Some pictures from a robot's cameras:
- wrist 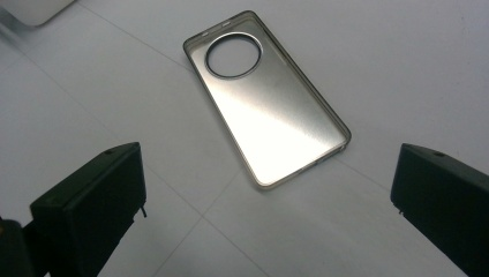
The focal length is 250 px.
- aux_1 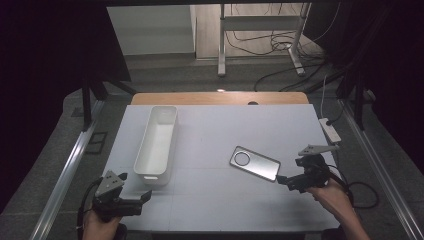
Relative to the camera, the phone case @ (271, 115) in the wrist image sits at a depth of 8.2 inches.
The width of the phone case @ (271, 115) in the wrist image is 3.2 inches.
